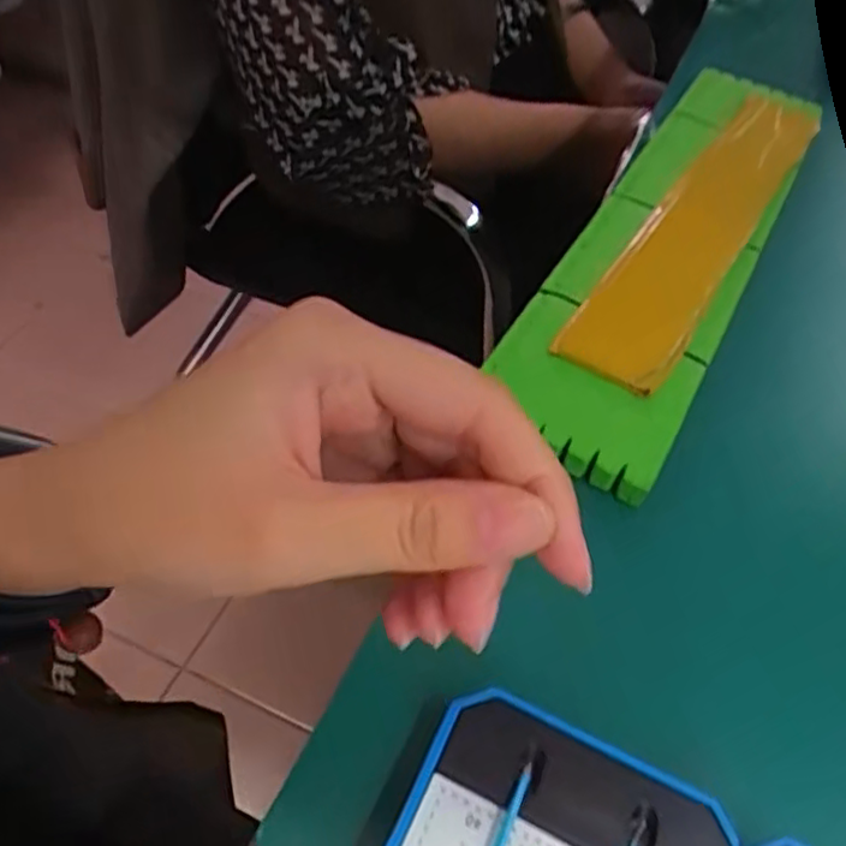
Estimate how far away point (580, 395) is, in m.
0.382
